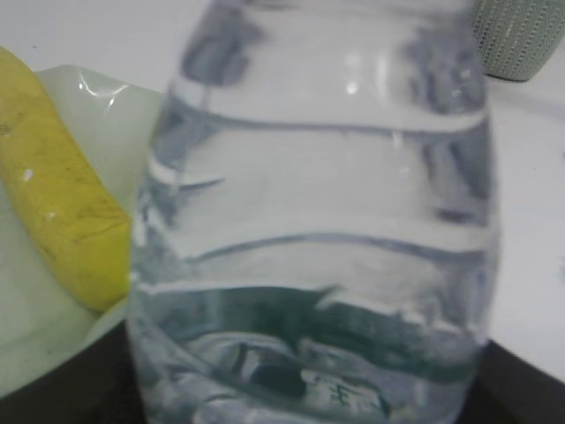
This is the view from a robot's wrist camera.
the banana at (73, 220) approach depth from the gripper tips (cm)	6.8
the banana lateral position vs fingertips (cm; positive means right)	-9.1
